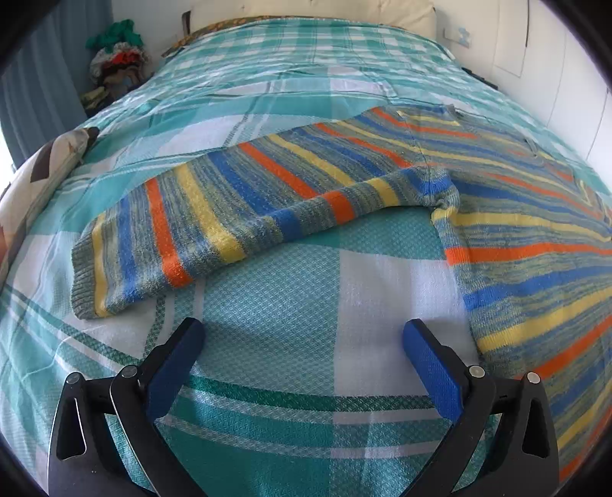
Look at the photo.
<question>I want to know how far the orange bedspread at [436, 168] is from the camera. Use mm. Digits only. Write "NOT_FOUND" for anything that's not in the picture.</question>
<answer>NOT_FOUND</answer>
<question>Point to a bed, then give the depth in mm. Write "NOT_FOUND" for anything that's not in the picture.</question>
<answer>[267, 382], 77 mm</answer>
